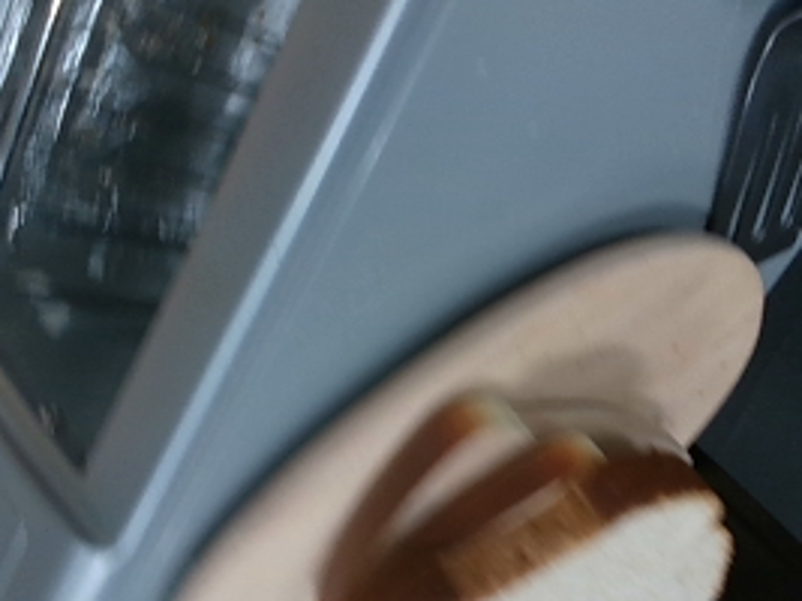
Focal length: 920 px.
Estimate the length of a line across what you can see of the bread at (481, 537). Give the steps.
Actual span ≈ 10.2 cm
Endpoints: (343, 537), (728, 537)
Apparent span = 728 − 343 = 385 px
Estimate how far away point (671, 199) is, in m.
0.25
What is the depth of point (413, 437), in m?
0.22
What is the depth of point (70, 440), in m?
0.25
